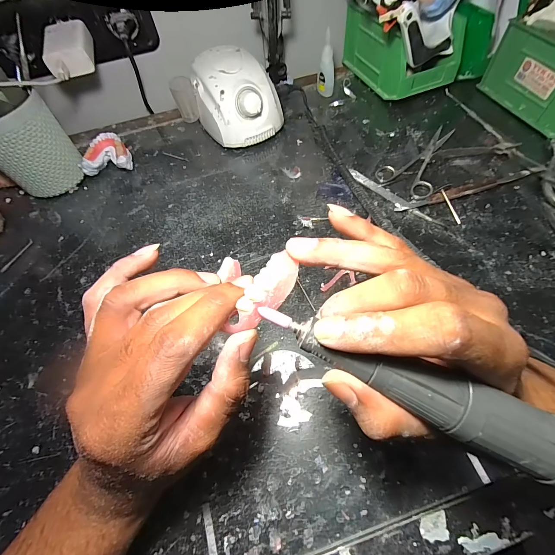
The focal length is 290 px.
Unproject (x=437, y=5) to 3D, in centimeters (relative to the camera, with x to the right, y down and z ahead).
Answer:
(20.8, -35.3, 37.4)

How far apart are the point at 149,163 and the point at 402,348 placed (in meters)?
0.44

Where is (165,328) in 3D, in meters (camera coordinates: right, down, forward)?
(-0.048, 0.022, 0.125)

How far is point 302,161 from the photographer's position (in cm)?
40.3

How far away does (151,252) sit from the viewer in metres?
0.17

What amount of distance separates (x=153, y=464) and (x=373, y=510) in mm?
172

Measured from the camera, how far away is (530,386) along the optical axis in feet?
0.57

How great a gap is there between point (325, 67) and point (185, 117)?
0.23 m

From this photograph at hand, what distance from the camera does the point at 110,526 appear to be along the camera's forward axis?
158 millimetres

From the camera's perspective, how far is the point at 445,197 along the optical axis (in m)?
0.34

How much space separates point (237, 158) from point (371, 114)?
0.22 metres

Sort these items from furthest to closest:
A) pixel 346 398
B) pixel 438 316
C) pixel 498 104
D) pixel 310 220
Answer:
pixel 498 104
pixel 310 220
pixel 346 398
pixel 438 316

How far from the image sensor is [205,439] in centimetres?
14.6

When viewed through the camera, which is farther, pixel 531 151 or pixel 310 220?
pixel 531 151

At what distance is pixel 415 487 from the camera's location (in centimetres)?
21.5

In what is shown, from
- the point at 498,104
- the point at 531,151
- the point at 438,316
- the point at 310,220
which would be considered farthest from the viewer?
the point at 498,104

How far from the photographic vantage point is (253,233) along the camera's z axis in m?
0.35

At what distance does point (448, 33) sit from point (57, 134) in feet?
1.74

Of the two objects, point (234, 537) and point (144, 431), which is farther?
point (234, 537)

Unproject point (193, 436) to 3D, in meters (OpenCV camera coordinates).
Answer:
(-0.042, 0.080, 0.144)

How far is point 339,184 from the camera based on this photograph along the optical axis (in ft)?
1.22

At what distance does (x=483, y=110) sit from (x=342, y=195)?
0.31m

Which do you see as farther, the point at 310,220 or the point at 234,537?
the point at 310,220
